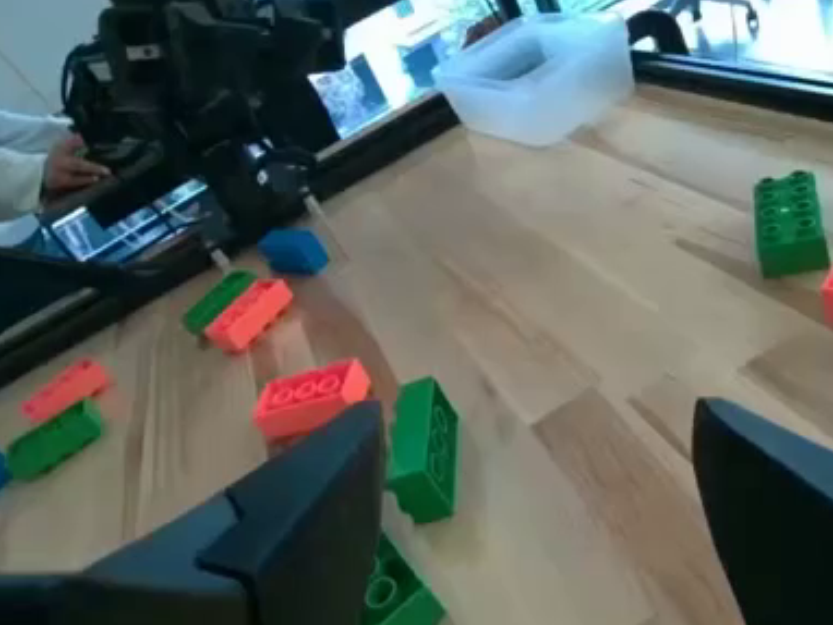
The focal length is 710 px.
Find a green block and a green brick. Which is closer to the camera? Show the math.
Green block: at (419, 480), depth ≈ 31.0 cm
Green brick: at (70, 432), depth ≈ 51.5 cm
Depths: 31.0 < 51.5
Closer: green block
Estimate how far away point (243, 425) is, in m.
0.454
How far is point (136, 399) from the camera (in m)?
0.553
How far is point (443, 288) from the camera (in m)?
0.488
